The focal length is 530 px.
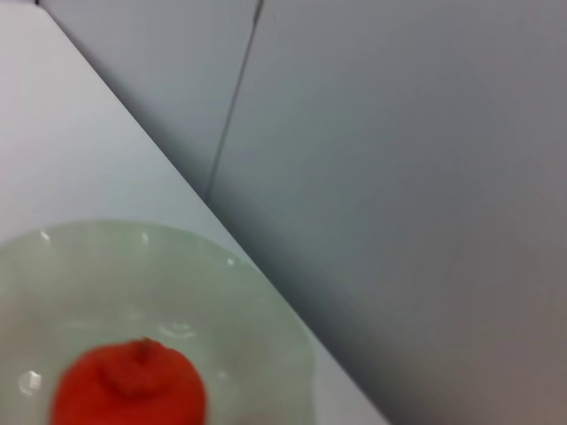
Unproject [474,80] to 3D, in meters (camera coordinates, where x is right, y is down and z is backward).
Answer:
(0.110, -0.080, -0.322)

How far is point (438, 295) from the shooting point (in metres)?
0.38

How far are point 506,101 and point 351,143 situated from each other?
120 mm

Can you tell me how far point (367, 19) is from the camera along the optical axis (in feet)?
1.20

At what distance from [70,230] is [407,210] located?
9.01 inches

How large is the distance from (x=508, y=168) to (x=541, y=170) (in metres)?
0.02

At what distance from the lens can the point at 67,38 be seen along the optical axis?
0.68 m

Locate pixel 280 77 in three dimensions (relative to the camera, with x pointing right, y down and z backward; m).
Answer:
(-0.007, -0.111, -0.439)

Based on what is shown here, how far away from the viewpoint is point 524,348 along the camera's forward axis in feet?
1.12

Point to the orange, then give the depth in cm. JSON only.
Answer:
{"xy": [128, 385], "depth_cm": 27.6}

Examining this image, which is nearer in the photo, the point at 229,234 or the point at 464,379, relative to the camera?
the point at 464,379

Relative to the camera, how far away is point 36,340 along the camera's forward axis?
0.34m

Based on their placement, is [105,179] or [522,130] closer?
[522,130]

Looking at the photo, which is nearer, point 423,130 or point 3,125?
point 423,130

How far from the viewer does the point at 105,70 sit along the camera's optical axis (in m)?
0.64

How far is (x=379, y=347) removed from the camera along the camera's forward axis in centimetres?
42.8

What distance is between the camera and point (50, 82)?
0.59 metres

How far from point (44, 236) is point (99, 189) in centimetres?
14.3
